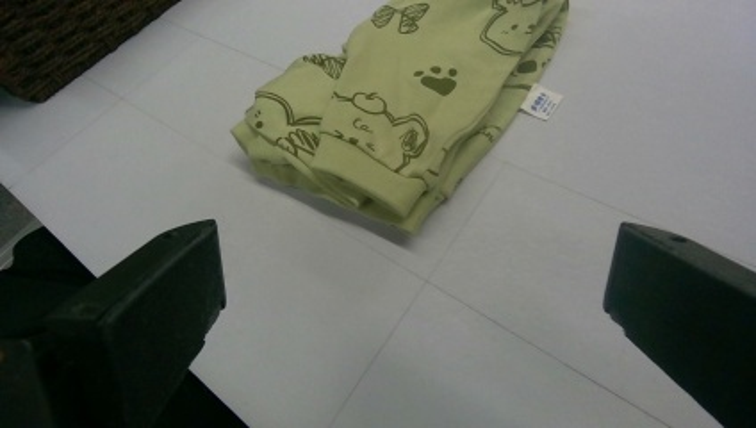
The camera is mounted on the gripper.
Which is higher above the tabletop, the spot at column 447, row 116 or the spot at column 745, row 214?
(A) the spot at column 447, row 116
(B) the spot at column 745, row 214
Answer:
A
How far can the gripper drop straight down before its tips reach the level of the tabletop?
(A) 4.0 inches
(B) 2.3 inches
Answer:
A
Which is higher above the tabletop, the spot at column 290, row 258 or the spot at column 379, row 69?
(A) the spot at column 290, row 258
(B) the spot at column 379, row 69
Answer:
B
